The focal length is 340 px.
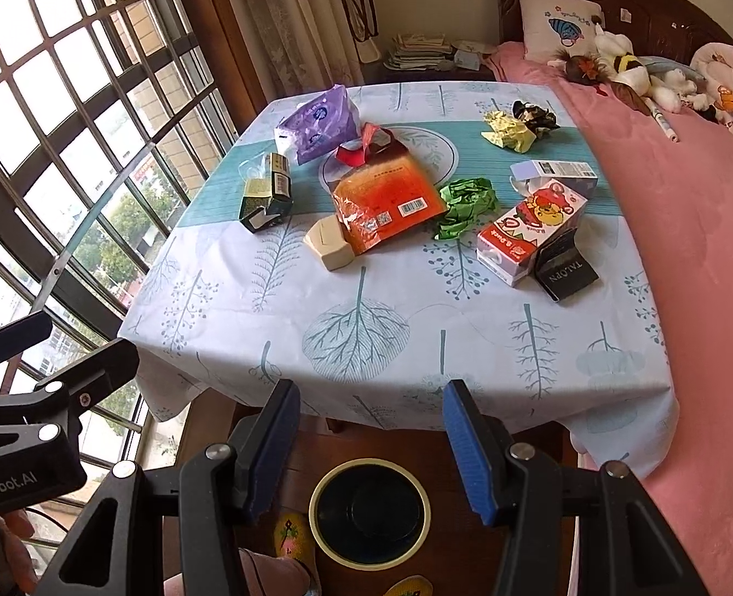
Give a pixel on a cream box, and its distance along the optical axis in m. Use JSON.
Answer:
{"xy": [329, 241], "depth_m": 0.354}

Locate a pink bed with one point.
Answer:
[726, 291]

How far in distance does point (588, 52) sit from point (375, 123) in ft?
3.693

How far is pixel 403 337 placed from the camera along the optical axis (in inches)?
11.87

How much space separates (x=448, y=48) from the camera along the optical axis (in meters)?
1.078

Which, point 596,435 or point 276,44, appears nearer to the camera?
point 596,435

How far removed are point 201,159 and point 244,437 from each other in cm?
103.1

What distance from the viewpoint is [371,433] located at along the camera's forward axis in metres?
0.858

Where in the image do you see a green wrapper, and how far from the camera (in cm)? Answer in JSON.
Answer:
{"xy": [465, 204], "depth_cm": 33.5}

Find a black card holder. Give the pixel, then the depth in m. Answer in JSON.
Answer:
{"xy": [567, 275], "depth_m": 0.293}

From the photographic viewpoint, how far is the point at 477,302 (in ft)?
1.004

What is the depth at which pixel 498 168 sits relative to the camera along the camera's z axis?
1.348ft

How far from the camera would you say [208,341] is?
344 millimetres

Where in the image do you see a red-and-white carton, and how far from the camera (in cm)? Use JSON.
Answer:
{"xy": [532, 230], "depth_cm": 29.3}

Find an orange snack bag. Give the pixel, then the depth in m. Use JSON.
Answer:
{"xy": [386, 204], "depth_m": 0.361}

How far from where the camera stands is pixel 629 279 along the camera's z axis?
0.282m

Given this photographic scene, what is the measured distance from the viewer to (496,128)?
16.48 inches

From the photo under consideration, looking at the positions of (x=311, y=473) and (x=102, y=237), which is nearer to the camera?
(x=102, y=237)

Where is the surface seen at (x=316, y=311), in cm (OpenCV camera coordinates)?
(-5.0, 1.3, 33.6)

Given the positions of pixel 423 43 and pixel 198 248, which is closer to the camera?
pixel 198 248

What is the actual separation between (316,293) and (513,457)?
0.943 feet

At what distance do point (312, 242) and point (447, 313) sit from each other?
0.526ft

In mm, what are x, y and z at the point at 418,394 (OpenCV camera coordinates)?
(44, 83, 280)
